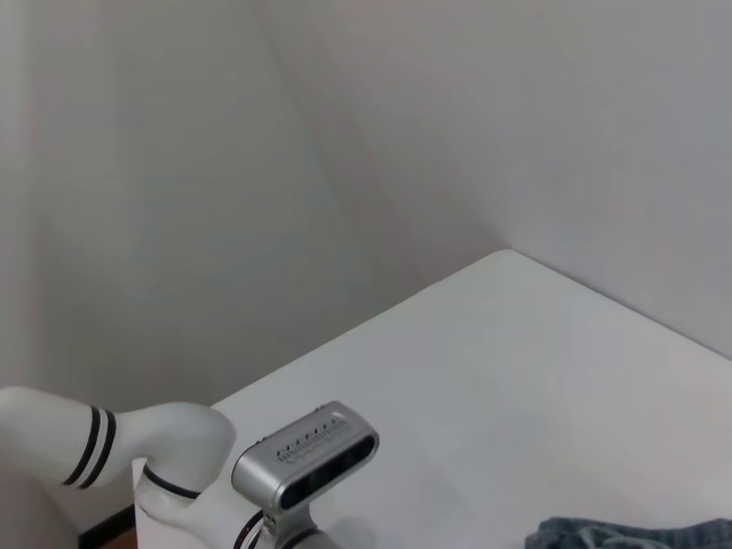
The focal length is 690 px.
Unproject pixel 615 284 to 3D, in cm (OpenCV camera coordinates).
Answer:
(27.1, 0.9, 78.0)

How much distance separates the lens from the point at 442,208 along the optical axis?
3.686 ft

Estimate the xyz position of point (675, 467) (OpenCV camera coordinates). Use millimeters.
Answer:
(251, 159, 583)

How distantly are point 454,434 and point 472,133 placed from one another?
0.384 m

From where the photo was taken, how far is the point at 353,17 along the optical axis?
3.296 feet

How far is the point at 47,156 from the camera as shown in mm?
1436

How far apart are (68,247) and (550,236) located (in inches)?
44.07

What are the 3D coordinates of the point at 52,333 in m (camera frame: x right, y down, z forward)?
(-0.735, 0.131, 1.598)

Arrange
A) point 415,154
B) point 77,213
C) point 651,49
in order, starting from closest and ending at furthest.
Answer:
1. point 651,49
2. point 415,154
3. point 77,213

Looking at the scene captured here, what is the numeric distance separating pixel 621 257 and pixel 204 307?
1.201 metres

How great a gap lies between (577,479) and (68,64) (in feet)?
4.089

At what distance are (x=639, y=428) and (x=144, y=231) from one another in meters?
1.245

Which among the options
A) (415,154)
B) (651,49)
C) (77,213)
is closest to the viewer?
(651,49)

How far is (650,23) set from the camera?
1.709 feet

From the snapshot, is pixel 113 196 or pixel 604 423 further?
pixel 113 196

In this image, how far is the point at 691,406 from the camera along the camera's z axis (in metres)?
0.631

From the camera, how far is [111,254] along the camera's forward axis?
157.9cm

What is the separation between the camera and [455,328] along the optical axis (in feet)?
2.886

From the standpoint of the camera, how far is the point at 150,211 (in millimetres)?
1571

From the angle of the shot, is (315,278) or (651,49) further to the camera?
(315,278)

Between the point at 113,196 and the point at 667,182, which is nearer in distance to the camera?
the point at 667,182

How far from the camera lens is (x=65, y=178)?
147.0cm

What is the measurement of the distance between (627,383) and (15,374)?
1.412m
